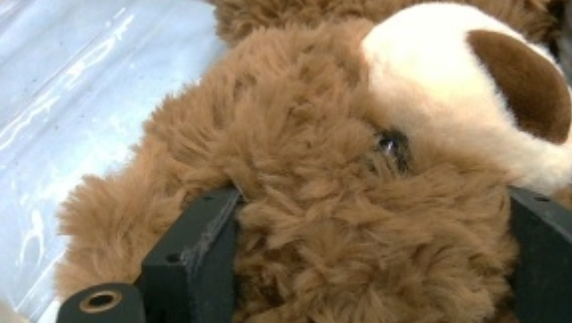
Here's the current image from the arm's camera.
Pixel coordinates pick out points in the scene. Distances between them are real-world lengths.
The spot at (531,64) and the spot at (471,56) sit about 13 mm from each other.
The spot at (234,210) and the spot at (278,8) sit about 115 mm from each other.
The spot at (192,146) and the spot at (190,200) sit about 13 mm from each other.
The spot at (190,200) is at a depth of 94 mm.
